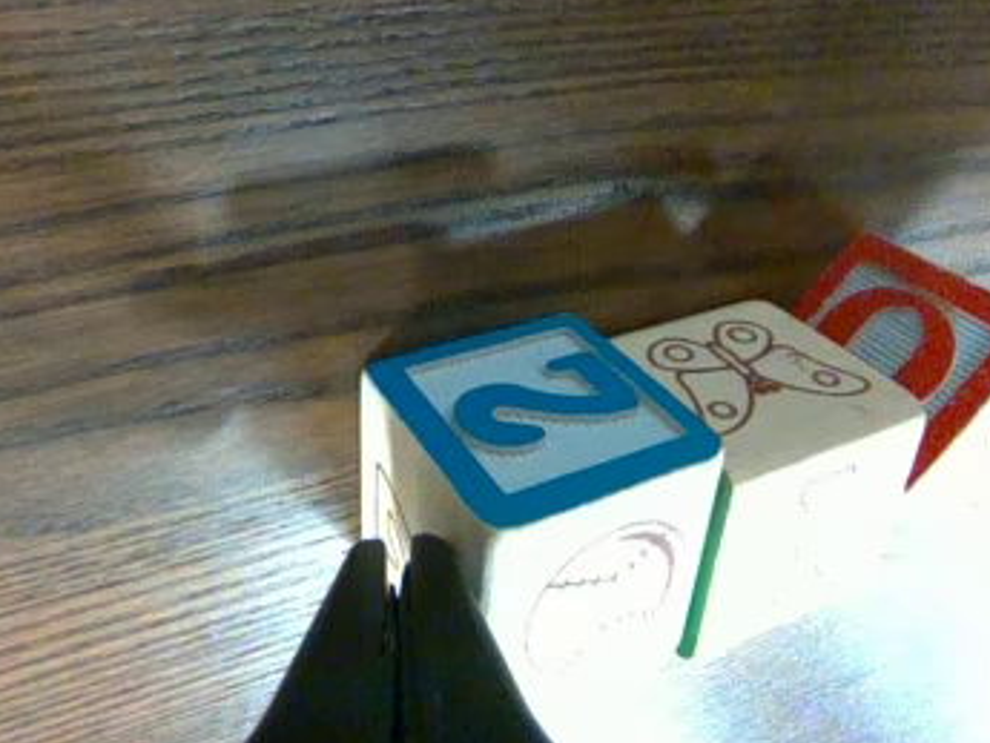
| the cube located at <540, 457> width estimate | 41 mm. |
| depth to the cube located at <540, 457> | 95 mm. |
